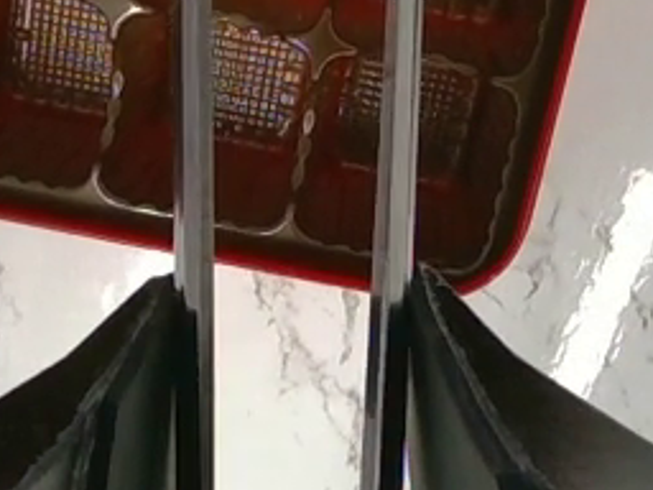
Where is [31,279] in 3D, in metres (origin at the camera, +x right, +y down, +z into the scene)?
(-0.083, 0.009, 0.282)

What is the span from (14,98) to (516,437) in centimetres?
19.4

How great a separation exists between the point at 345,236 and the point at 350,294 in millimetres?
61

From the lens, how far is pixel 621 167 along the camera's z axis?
258 millimetres

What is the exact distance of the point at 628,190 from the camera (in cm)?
25.9

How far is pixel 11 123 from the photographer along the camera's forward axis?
0.237 metres

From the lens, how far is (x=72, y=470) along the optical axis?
0.079m

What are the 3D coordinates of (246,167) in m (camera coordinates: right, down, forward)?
(-0.019, -0.019, 0.239)

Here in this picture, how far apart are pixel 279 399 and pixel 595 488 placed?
0.219 meters

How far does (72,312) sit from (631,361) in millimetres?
155

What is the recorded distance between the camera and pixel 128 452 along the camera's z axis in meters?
0.095

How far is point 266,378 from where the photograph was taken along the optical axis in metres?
0.287

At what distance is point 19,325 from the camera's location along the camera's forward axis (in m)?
0.287

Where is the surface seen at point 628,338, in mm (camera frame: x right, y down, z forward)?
(81, 25, 275)

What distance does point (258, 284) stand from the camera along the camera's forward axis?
27.7cm

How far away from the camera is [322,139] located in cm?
24.9

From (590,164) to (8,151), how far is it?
14.4 centimetres
